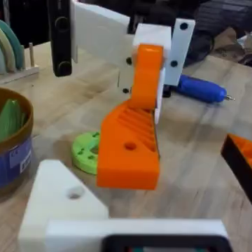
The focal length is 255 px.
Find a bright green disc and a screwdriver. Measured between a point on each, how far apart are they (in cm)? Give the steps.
Bright green disc: pixel (85, 151), depth: about 39.1 cm
Screwdriver: pixel (200, 89), depth: about 59.8 cm
Offset in the image plane: about 28.3 cm
Depth offset = 59.8 - 39.1 = 20.7 cm
Straight-line distance = sqrt(offset in the image plane^2 + depth offset^2) = sqrt(28.3^2 + 20.7^2) = 35.1 cm
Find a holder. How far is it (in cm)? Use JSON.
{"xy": [17, 75], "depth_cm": 58.9}
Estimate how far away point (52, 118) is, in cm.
48.5
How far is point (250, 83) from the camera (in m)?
0.74
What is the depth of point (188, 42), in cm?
25.3
